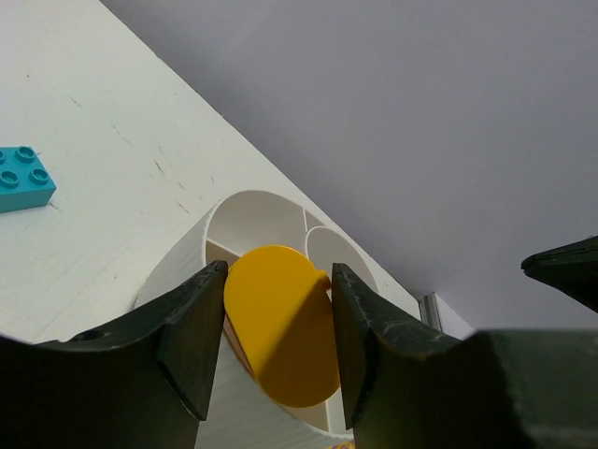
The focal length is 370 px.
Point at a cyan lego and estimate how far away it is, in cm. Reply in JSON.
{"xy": [28, 187], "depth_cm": 20.5}
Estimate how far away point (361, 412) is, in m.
0.08
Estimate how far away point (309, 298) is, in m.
0.14
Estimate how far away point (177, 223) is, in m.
0.30
